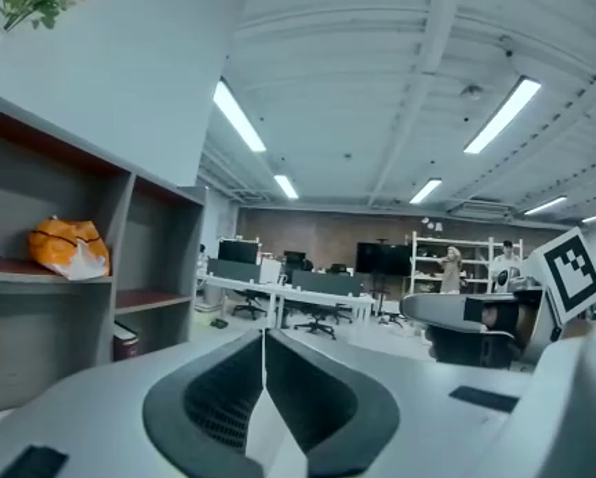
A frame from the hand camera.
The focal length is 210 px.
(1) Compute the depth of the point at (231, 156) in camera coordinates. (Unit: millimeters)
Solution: It's 3566mm away.
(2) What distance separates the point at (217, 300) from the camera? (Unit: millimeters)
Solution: 3059mm from the camera.
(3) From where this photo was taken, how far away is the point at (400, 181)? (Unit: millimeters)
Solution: Close to 4070mm.
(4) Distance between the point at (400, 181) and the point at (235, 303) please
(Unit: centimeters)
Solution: Around 429.2cm, point to point.
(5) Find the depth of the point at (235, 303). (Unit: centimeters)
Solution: Depth: 422.3cm.
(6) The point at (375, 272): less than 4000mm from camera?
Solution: No.
